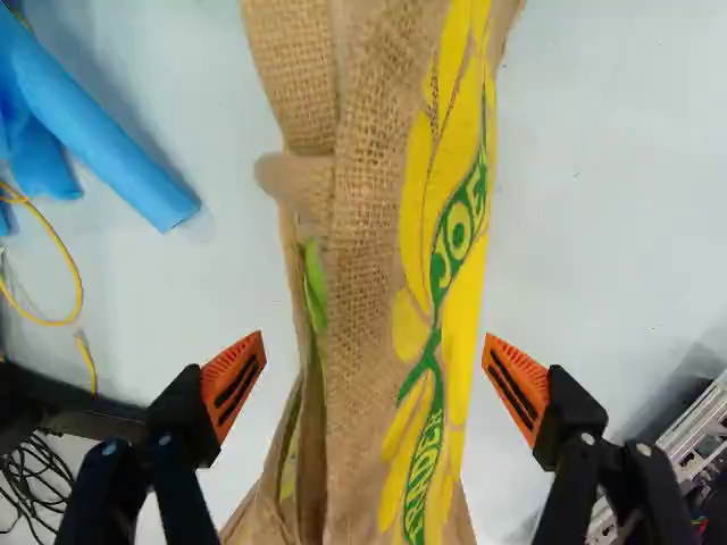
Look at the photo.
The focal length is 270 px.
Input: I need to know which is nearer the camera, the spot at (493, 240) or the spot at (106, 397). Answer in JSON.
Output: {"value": "spot at (493, 240)"}
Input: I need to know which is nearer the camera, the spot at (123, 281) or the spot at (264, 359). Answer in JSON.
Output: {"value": "spot at (264, 359)"}
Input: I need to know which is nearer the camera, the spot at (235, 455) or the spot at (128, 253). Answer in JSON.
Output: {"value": "spot at (128, 253)"}
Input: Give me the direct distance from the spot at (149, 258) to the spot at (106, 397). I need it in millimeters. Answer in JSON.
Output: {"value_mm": 294}
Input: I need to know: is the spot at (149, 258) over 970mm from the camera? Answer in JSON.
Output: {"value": false}
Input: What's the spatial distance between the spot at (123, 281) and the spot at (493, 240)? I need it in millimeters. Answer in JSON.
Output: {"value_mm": 538}
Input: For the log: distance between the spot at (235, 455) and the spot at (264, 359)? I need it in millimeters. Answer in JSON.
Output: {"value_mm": 443}
